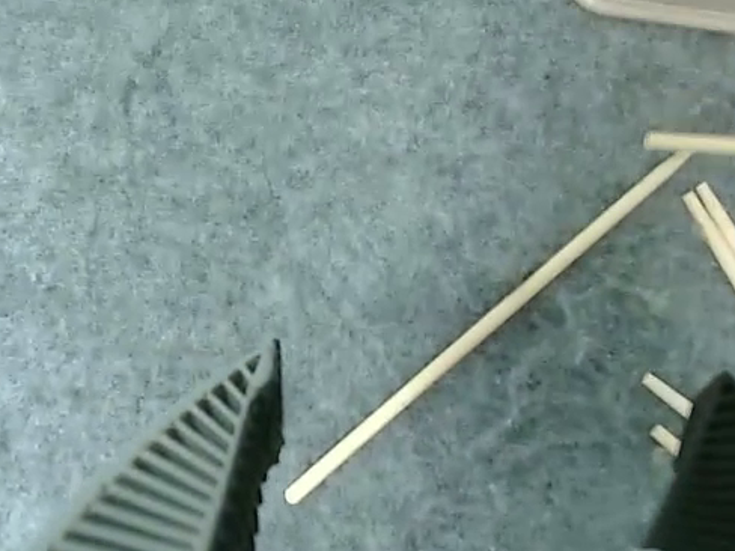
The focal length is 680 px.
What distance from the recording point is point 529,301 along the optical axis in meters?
0.224

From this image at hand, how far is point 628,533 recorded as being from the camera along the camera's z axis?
21.3 cm

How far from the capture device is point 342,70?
240 mm

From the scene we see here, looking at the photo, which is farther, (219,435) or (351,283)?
(351,283)

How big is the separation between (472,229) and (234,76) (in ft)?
0.328

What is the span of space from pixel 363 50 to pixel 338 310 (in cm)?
9.3

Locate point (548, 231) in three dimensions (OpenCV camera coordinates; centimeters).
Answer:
(6.1, -1.5, 22.8)

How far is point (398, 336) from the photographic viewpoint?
224 millimetres

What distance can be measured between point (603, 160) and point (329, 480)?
5.51 inches

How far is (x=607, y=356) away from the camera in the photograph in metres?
0.221

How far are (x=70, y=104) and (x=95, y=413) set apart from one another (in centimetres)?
10.8

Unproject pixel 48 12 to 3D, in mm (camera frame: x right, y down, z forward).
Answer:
(-116, -96, 247)

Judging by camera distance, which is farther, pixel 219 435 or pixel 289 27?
pixel 289 27

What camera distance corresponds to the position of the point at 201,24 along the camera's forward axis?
24.5 centimetres

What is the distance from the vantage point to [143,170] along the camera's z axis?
0.771 ft

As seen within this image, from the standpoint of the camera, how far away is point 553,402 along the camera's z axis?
219mm

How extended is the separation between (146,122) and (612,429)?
0.187 metres

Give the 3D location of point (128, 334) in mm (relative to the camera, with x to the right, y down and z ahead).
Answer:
(-79, 20, 224)

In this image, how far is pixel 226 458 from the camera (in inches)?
3.84

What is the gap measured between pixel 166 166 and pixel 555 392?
0.496ft
